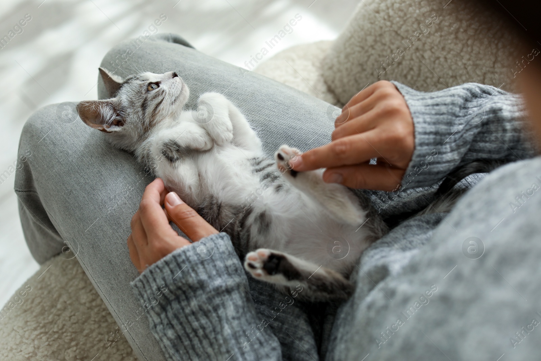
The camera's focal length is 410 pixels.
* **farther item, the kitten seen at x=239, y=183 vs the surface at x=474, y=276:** kitten seen at x=239, y=183
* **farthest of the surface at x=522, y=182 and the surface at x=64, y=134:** surface at x=64, y=134
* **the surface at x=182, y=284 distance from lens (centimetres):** 32.7
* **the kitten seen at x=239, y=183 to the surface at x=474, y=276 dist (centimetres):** 25.0
